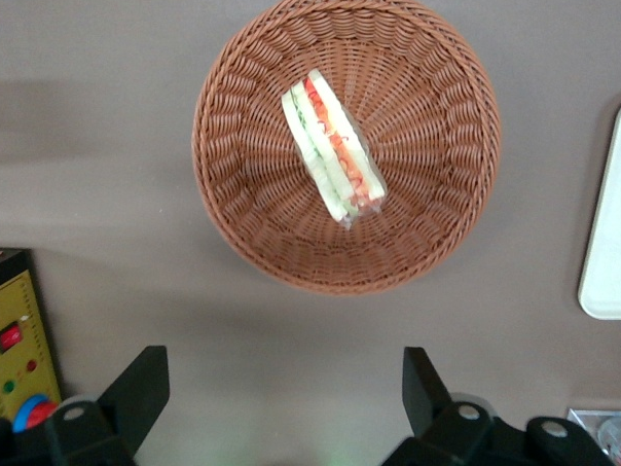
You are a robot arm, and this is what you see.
[request] Which way, right or left, should the robot turn its wrist to bring the basket at (x=439, y=230) to the middle of the picture?
[reply] right
[request] To tow the basket at (x=439, y=230) toward the nearer side edge of the picture, do you pull it right?
[reply] yes
